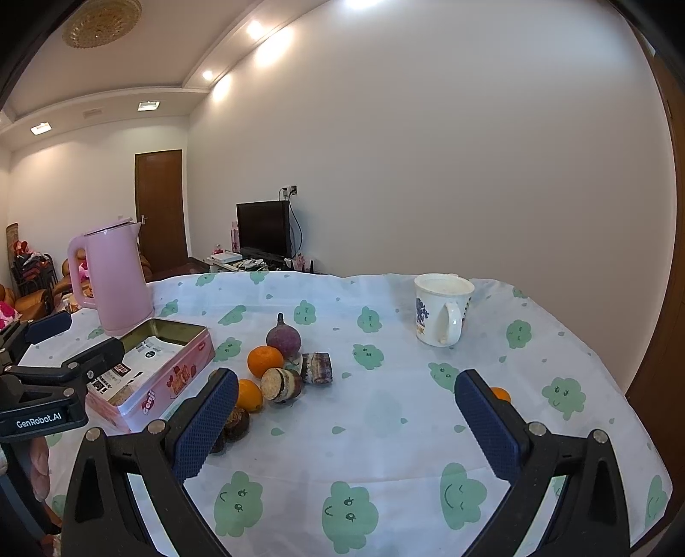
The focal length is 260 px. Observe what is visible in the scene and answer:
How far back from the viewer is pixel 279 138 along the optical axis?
6.036ft

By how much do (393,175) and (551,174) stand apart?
85.3cm

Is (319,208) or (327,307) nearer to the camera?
(327,307)

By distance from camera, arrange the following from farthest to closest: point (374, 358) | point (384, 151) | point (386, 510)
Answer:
point (384, 151) > point (374, 358) > point (386, 510)

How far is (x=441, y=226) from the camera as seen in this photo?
1.261 m

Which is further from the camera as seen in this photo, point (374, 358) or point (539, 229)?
point (539, 229)

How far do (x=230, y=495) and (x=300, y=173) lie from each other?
6.475 ft

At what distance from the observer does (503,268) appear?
3.622 ft

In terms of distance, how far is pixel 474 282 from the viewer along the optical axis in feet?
1.706

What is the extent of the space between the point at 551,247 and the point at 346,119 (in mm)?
1395

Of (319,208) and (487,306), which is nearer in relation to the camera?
(487,306)

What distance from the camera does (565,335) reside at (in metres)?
0.287

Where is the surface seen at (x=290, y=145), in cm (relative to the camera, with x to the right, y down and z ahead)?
(-43.1, -116.5, 178.2)

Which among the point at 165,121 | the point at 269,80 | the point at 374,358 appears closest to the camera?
the point at 374,358

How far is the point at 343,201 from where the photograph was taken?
1618 millimetres

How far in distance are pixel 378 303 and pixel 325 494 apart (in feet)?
1.194

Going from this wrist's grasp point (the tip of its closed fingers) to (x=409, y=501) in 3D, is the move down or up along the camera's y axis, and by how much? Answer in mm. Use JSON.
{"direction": "down", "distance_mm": 133}

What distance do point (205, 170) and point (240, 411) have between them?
3.647m

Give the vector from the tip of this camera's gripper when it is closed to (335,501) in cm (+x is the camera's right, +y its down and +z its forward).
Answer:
(-1.0, 13.2, 3.7)

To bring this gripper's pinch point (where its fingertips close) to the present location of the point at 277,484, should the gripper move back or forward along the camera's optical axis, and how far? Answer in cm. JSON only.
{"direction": "forward", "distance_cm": 5.0}

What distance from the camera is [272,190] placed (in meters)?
2.051

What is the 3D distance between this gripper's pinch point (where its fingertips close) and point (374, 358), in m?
0.246

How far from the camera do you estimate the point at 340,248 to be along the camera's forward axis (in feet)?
5.701

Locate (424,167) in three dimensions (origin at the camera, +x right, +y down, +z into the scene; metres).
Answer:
(0.408, -0.669, 1.221)

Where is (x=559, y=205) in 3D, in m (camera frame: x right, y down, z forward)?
(0.952, -0.400, 0.836)

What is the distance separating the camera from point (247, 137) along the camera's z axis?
212.2 cm

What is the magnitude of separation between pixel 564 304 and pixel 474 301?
89.6 centimetres
